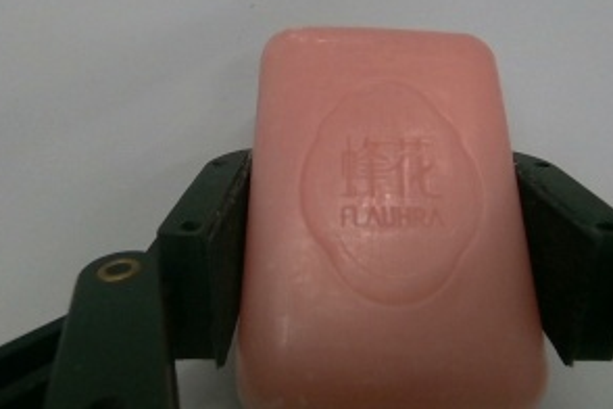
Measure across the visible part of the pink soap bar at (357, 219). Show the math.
Real span ≈ 4.8 cm
Edges: (249, 219), (520, 219)
Span in the image = 520 − 249 = 271 px
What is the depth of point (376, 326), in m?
0.07
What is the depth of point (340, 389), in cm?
6.8
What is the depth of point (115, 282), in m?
0.06
